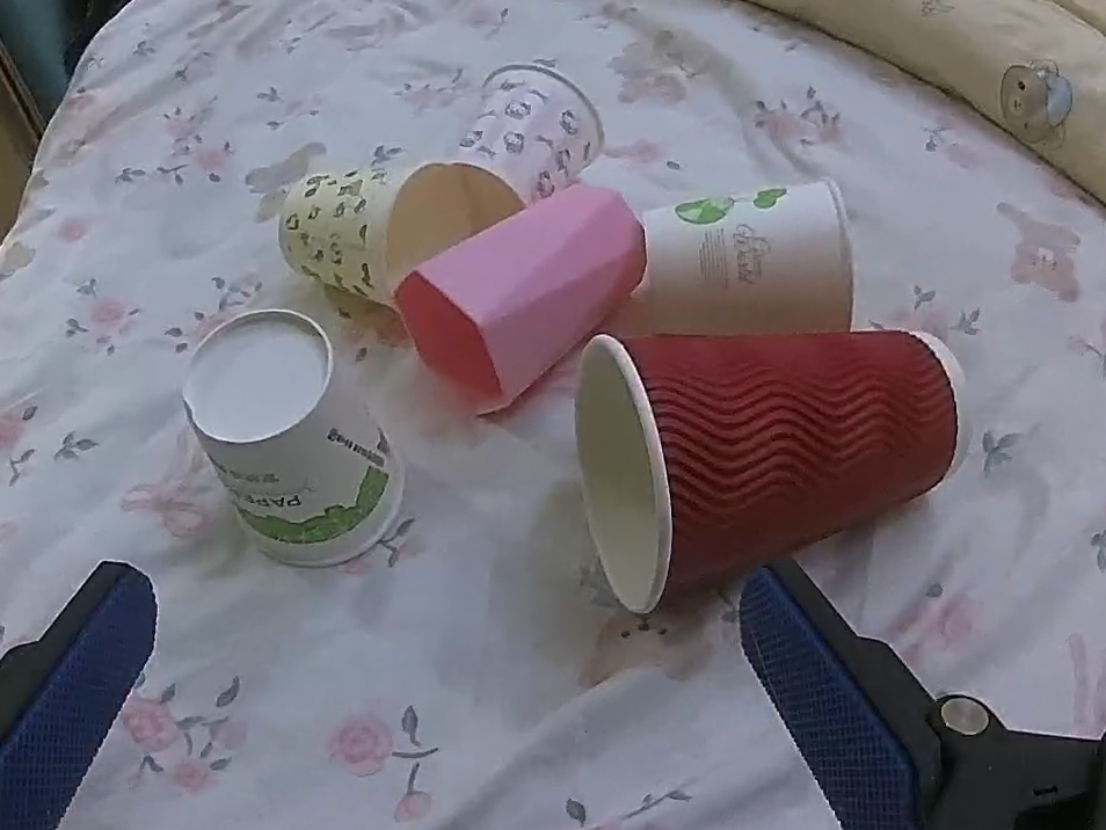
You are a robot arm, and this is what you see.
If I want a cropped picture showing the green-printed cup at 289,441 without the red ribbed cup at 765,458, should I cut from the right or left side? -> right
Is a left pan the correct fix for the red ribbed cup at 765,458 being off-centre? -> no
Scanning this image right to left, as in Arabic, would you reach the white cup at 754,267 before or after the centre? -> before
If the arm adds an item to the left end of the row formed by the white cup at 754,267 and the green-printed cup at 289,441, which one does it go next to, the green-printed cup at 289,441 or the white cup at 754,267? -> the green-printed cup
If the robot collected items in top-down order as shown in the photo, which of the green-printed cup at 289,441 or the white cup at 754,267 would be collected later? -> the green-printed cup
